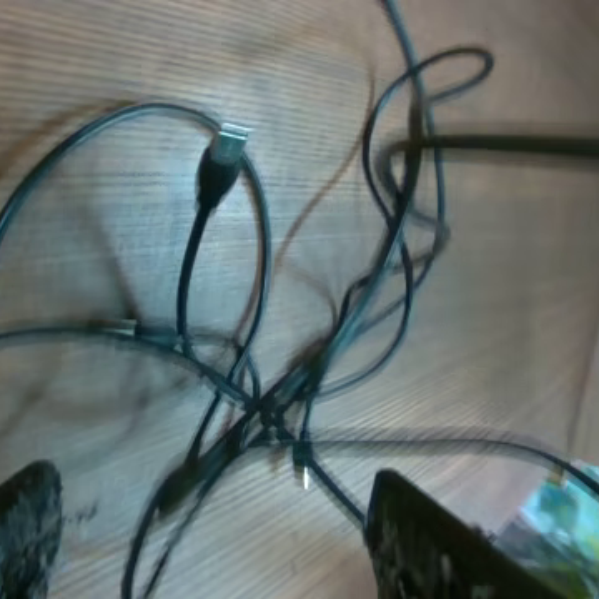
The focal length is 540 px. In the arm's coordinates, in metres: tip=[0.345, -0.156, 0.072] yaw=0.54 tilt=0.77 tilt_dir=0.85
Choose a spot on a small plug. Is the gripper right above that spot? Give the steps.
Small plug: at (223, 157)
Going straight down, the gripper lands at: (13, 360)
Gap right in the picture ~ 0.082 m
Gap up in the picture ~ 0.059 m
Picture right, in the arm's axes = (cos(yaw), sin(yaw)) = (cos(0.54), sin(0.54)) = (0.858, 0.514)
Picture up, in the arm's axes = (-sin(yaw), cos(yaw)) = (-0.514, 0.858)
Move = gap right * picture right + gap up * picture up = 0.082 * (0.858, 0.514) + 0.059 * (-0.514, 0.858) = (0.040, 0.093) m
New position = tip + move = (0.345, -0.156) + (0.040, 0.093) = (0.385, -0.063) m
Distance to move = sqrt(0.040**2 + 0.093**2) = 0.101 m
Lined up (within 0.02 m)? 0.101 >= 0.02, so no
